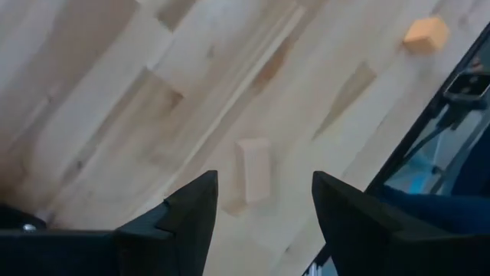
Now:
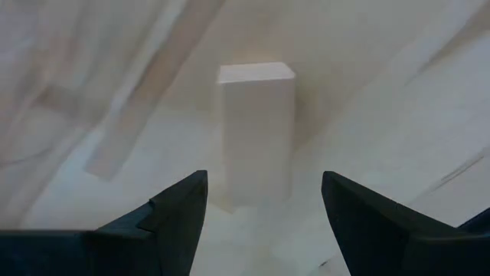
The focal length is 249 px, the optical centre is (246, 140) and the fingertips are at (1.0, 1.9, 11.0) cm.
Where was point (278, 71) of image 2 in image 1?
[265, 142]
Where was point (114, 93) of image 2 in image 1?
[187, 154]
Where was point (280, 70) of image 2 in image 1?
[266, 141]
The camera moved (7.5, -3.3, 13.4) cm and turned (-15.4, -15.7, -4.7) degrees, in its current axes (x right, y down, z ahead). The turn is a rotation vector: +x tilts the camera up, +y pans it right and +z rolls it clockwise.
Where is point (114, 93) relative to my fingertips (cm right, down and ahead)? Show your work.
Match in image 1: (187, 154)
Lens distortion: small
Without the rotation = (187, 154) rotated by (15.4, 15.7, 4.7) degrees = (258, 84)
Parallax in x = 258 − 114 = 144 px
Pixels from centre = 258 − 246 = 12 px
Depth = (focal length × move right − pixels from centre × move ahead) ÷ parallax = (249 × 7.5 − 12 × 13.4) ÷ 144 = (1867.5 − 160.8) ÷ 144 = 1706.7 ÷ 144 = 11.9 cm
Right of the camera = (x − centre x) × depth ÷ focal length = (114 − 246) × 11.9 ÷ 249 = -6.3 cm
Down from the camera = (y − centre y) × depth ÷ focal length = (93 − 140) × 11.9 ÷ 249 = -2.2 cm
From the fingertips = (right, down, depth) − fingertips = (-6.3, -2.2, 11.9) − (1.0, 1.9, 11.0) = (-7.3, -4.1, 0.9) cm
Between the fingers? no
